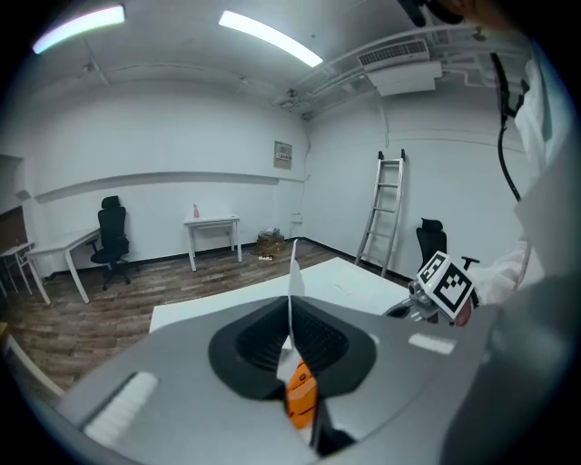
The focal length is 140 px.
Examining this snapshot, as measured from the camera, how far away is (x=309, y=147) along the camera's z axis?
8.442ft

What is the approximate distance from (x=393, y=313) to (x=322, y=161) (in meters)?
2.696

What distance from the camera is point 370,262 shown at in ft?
6.350

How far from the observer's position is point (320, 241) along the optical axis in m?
2.710

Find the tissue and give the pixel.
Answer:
[295,272]

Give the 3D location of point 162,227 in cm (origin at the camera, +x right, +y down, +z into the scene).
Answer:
(-183.7, -7.1, 158.9)

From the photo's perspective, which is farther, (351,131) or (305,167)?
(305,167)

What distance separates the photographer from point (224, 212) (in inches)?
83.21

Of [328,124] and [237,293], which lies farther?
[328,124]

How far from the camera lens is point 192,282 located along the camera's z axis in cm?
138.9

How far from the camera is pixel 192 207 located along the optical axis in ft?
5.917

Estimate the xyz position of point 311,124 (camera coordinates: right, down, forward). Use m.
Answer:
(0.520, -2.263, 2.406)

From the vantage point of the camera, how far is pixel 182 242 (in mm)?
1825

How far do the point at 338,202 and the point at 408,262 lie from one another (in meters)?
1.445

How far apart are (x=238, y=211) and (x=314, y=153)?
1876mm

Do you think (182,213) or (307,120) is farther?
(307,120)

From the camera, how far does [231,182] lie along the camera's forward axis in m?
2.034

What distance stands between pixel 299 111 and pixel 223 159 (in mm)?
1811
